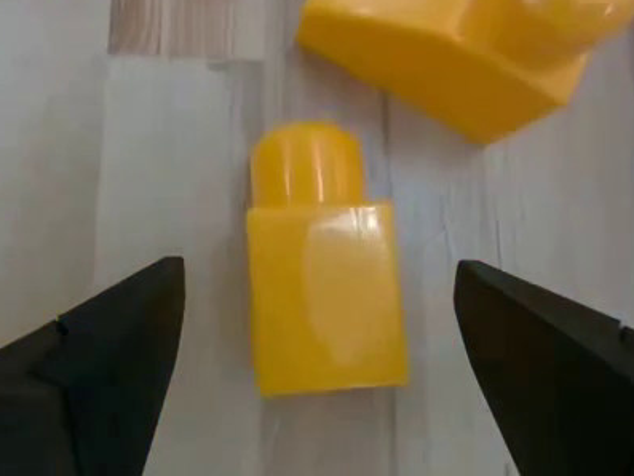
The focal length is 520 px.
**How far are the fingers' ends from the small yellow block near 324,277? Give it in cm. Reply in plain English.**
Measured from the fingertips, the small yellow block near 324,277 is 0.2 centimeters away.

